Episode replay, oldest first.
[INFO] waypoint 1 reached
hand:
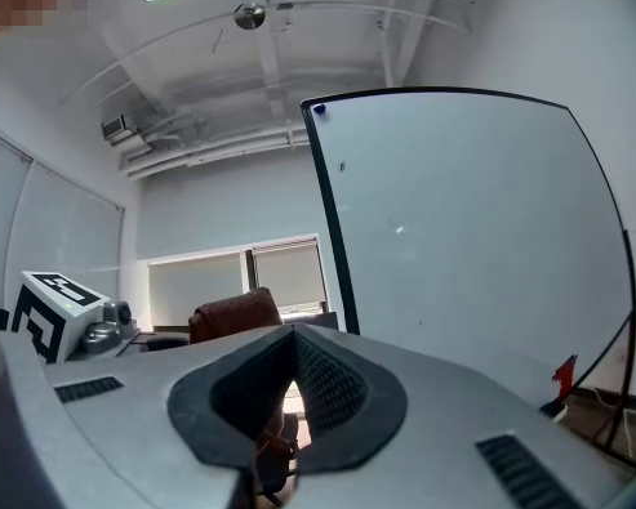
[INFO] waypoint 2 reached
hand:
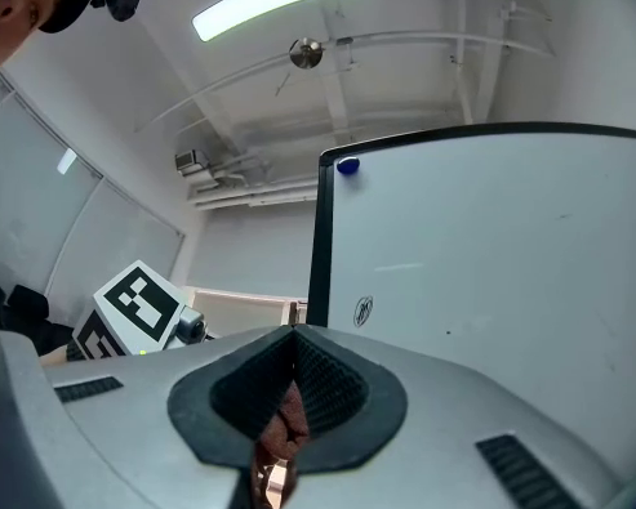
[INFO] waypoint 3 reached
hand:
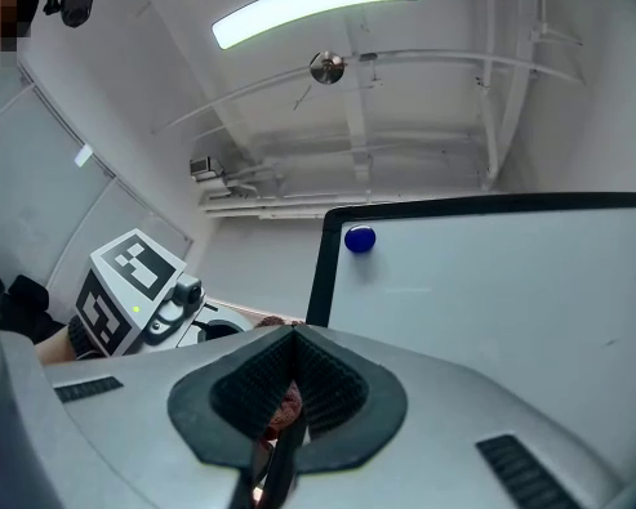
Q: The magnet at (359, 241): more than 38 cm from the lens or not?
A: No.
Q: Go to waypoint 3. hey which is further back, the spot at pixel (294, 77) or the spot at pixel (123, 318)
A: spot at pixel (294, 77)
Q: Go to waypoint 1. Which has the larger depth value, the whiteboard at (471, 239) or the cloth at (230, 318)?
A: whiteboard
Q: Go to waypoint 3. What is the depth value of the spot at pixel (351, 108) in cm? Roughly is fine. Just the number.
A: 155
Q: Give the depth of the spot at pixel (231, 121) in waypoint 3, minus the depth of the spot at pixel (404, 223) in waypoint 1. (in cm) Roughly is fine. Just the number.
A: 153
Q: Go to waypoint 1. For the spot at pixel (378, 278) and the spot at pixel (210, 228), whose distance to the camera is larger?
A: spot at pixel (210, 228)
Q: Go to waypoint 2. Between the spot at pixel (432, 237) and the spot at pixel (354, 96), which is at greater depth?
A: spot at pixel (354, 96)
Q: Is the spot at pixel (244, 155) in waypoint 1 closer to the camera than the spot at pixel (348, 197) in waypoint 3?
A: No.
